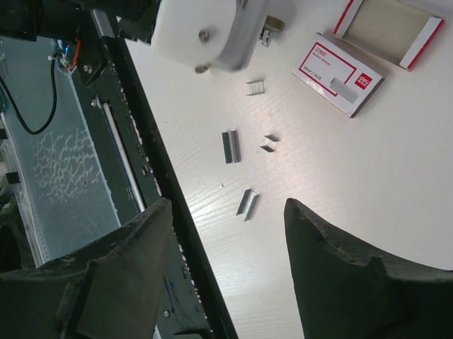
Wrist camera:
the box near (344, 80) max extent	6.6 cm
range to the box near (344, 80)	24.5 cm
